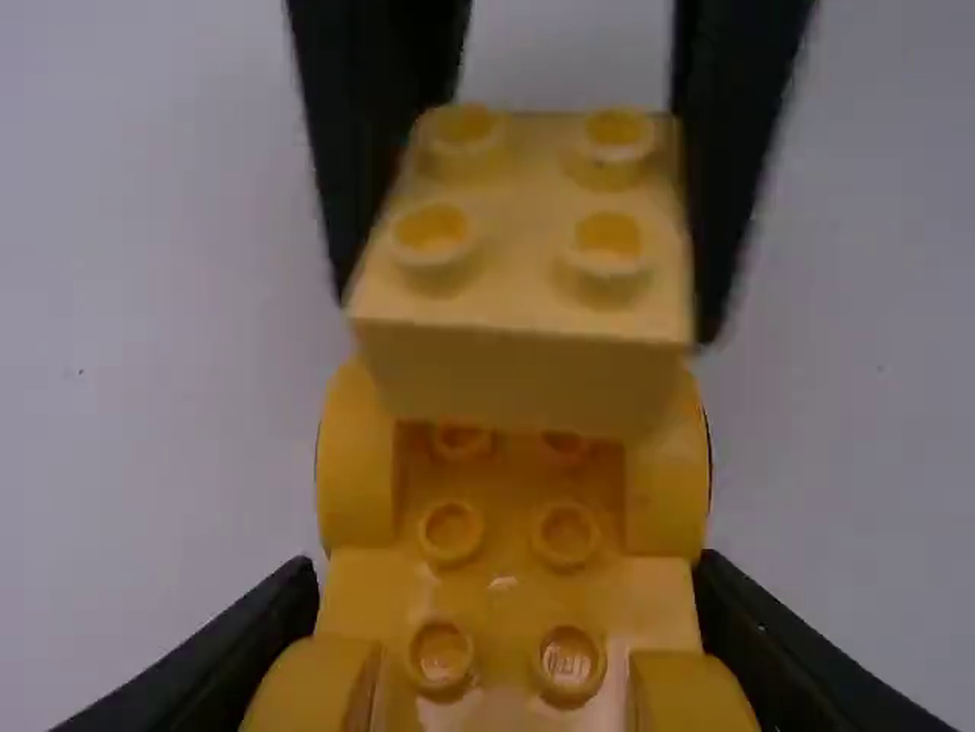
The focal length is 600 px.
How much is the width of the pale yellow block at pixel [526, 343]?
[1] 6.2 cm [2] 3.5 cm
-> [2] 3.5 cm
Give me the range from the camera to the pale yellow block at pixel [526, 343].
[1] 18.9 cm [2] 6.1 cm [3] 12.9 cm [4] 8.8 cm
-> [2] 6.1 cm
